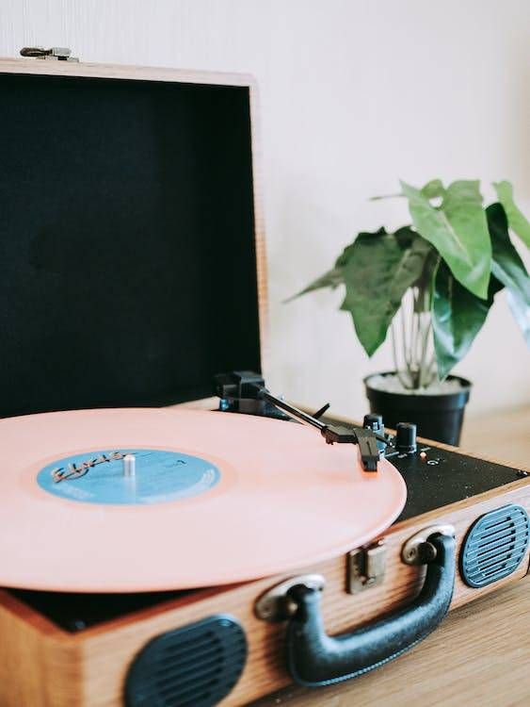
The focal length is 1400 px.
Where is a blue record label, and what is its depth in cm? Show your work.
Location: (131, 485)
Edges: (37, 479), (219, 475)
Apparent span = sqrt((219 - 37)^2 + (479 - 475)^2) = 182 px
Real span: about 10.7 cm
Distance = focal length * real span / apparent span = 1400 * 10.7 / 182 = 82.3 cm
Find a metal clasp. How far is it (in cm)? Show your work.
Location: (281, 600)
Edges: (256, 616), (320, 574)
Apparent span = sqrt((320 - 256)^2 + (616 - 574)^2) = 77 px
Real span: about 4.0 cm
Distance = focal length * real span / apparent span = 1400 * 4.0 / 77 = 72.7 cm
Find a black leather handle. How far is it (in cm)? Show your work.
Location: (372, 638)
Edges: (289, 666), (453, 583)
Apparent span = sqrt((453 - 289)^2 + (666 - 583)^2) = 184 px
Real span: about 9.9 cm
Distance = focal length * real span / apparent span = 1400 * 9.9 / 184 = 75.3 cm
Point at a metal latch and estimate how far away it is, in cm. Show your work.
Location: (49, 53)
Edges: (21, 50), (78, 59)
Apparent span = sqrt((78 - 21)^2 + (59 - 50)^2) = 58 px
Real span: about 4.0 cm
Distance = focal length * real span / apparent span = 1400 * 4.0 / 58 = 96.6 cm
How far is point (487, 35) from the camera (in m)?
1.378
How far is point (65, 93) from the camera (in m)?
1.018
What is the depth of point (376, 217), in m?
1.317
